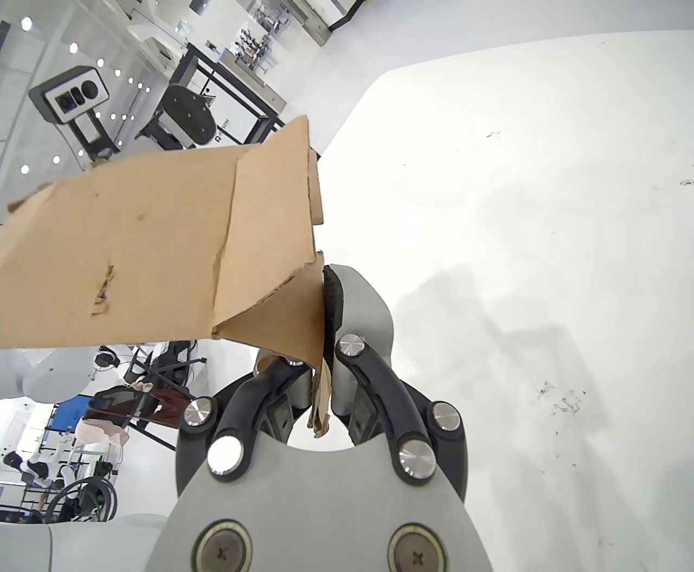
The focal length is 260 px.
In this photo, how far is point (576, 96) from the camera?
0.21 meters

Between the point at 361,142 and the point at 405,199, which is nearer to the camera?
the point at 405,199

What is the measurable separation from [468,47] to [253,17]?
3.66 metres

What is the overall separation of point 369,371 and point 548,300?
18.1cm

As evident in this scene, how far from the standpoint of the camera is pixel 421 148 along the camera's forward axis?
35.2 centimetres

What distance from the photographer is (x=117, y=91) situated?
3.74 m

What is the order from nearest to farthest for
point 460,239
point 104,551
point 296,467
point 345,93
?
point 296,467, point 460,239, point 104,551, point 345,93

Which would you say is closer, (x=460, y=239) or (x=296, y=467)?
(x=296, y=467)

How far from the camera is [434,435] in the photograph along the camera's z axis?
0.226 ft

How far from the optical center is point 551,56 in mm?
242

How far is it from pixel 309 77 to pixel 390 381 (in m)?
4.76

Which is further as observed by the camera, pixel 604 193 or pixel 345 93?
pixel 345 93

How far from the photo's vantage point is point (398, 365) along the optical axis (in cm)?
26.0

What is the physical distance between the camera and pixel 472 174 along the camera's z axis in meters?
0.27

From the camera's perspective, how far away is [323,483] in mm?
60

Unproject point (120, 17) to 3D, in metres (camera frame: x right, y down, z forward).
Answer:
(-2.808, -3.687, 3.158)

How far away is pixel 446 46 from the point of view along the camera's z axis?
1542mm

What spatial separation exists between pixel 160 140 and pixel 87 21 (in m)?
5.40

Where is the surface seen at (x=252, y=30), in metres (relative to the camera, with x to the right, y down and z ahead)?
(-1.091, -3.674, 3.500)

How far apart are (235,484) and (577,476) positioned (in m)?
0.20

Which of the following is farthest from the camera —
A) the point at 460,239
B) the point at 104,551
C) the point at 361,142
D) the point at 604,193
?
the point at 361,142

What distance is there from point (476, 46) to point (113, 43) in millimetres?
4851

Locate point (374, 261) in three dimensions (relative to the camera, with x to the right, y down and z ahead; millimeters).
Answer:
(57, -31, 343)
